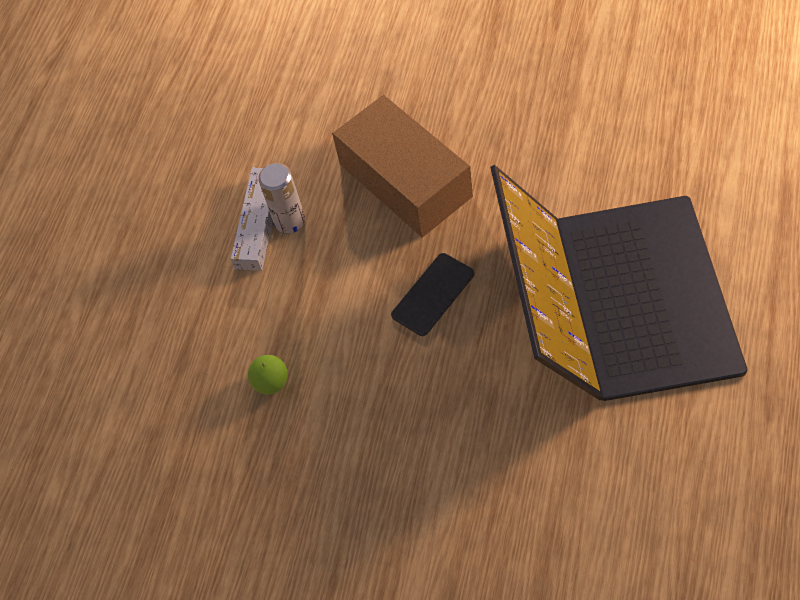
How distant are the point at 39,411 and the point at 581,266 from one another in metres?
0.883

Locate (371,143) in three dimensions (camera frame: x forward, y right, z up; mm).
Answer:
(1898, -47, 257)

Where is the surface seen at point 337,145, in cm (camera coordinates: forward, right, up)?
(193.7, -10.5, 25.9)

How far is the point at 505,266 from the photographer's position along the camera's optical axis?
1858 millimetres

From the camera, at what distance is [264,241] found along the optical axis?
1.905 meters

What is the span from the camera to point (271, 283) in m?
1.889

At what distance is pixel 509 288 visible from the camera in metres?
1.838

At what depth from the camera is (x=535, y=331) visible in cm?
159.1

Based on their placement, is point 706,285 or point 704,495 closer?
point 704,495

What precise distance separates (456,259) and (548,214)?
0.164 m

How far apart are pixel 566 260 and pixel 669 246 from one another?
165mm

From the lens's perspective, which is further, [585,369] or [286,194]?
[286,194]

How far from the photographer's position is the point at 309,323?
1844 mm

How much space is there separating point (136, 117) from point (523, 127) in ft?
2.290

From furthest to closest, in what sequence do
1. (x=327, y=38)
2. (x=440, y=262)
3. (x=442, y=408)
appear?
(x=327, y=38) > (x=440, y=262) > (x=442, y=408)

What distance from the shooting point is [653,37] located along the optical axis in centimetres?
206.1

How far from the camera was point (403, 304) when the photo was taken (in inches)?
72.19
